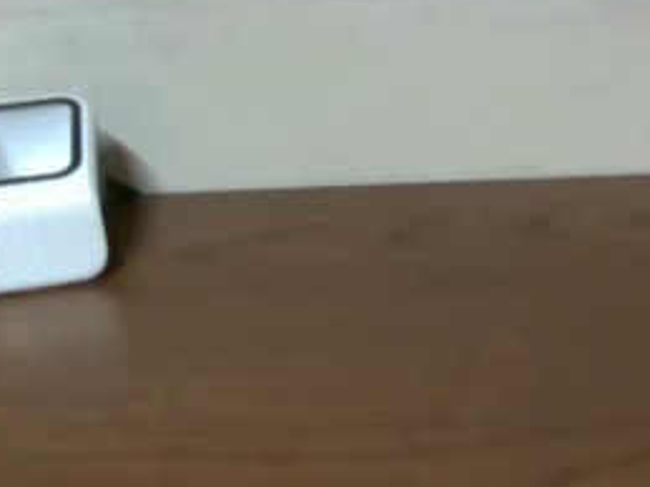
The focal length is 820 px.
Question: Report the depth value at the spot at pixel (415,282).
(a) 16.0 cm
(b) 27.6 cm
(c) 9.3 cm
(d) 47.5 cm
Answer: (d) 47.5 cm

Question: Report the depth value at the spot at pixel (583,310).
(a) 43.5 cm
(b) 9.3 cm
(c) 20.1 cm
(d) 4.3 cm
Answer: (a) 43.5 cm

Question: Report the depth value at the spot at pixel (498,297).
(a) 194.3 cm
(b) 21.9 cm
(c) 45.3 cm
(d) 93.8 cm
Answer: (c) 45.3 cm

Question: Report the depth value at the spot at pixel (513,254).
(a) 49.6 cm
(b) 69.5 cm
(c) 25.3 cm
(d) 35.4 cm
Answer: (a) 49.6 cm

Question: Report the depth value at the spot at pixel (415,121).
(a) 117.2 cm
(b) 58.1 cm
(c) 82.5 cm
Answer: (b) 58.1 cm

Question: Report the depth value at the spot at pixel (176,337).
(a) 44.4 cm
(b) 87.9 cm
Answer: (a) 44.4 cm

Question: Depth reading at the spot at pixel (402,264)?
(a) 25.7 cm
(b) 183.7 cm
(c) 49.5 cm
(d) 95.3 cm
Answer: (c) 49.5 cm

